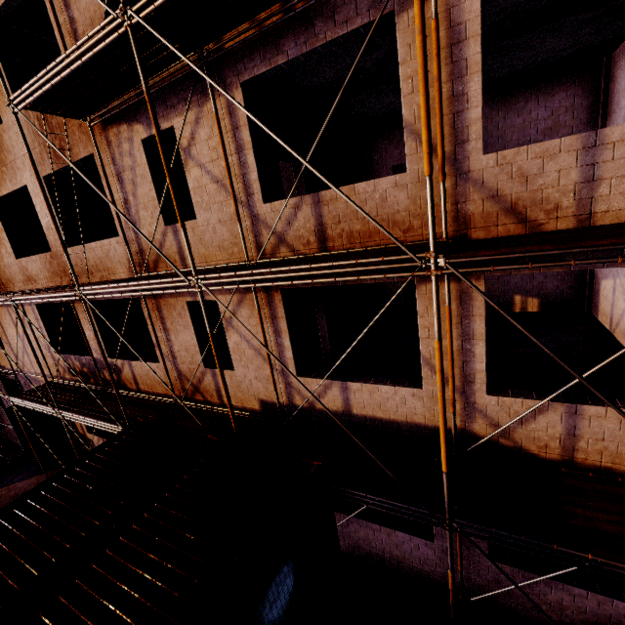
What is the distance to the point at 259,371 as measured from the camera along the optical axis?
8.07 m

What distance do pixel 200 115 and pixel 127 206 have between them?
137 inches

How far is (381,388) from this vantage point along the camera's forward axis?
6586 millimetres

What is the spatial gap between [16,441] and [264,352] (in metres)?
22.6

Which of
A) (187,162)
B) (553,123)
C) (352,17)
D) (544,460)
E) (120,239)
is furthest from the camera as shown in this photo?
(553,123)

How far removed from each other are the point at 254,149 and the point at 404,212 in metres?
3.28

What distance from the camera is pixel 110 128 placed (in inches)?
306

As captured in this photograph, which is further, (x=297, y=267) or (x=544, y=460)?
(x=544, y=460)

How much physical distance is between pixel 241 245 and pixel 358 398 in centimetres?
433

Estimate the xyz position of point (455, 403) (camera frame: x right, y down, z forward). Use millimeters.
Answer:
(2618, 1671, 5719)

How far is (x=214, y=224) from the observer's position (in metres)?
7.24

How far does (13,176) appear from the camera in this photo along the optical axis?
10453 mm

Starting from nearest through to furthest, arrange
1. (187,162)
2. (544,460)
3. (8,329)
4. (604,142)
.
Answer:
(604,142), (544,460), (187,162), (8,329)

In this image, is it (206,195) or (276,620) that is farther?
(206,195)

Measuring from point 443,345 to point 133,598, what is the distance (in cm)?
563

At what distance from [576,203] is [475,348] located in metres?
2.55

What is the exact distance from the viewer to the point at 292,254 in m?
6.55

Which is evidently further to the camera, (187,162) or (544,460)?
(187,162)

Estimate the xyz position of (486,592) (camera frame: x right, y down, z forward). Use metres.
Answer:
(3.90, 6.26, 6.99)

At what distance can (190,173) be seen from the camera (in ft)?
23.3

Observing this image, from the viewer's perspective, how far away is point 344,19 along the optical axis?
4840 millimetres

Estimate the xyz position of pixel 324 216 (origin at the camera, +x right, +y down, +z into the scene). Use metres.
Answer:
(0.23, -1.84, 5.97)

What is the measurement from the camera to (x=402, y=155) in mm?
12180
